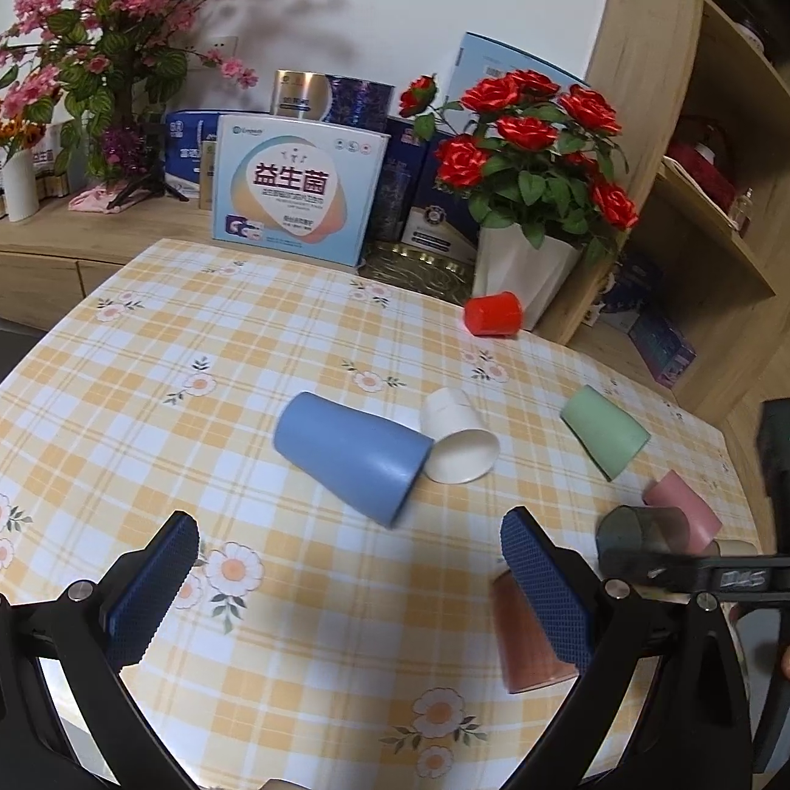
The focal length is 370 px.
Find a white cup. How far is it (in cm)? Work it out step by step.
Location: (460, 444)
Endpoints: (455, 388), (464, 483)
Span in the image = sqrt((464 - 455)^2 + (483 - 388)^2) = 95 px
True span ≈ 8.2 cm
Distance from the camera = focal length * true span / span in the image = 370 * 8.2 / 95 = 31.9 cm
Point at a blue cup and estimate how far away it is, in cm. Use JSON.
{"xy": [350, 465], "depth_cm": 23.8}
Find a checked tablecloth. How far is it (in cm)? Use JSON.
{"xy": [120, 426], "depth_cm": 27.4}
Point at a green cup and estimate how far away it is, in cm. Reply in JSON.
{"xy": [603, 432], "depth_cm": 34.1}
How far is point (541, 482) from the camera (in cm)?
33.0
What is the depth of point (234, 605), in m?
0.21
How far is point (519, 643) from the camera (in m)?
0.20
